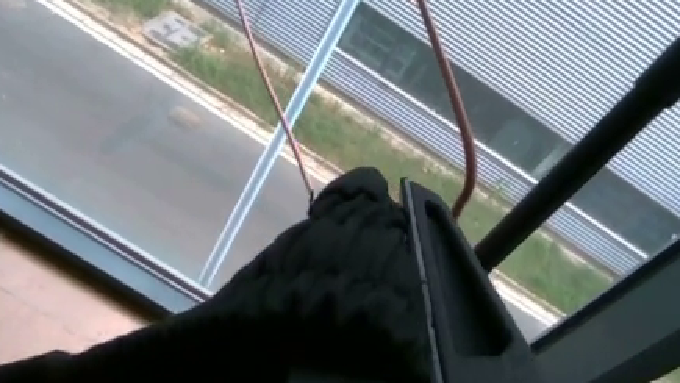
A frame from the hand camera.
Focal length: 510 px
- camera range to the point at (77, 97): 96.2cm
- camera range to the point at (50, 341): 94.8cm
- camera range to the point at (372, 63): 76.3cm
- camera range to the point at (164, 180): 100.5cm
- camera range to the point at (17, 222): 102.9cm
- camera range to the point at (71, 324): 98.8cm
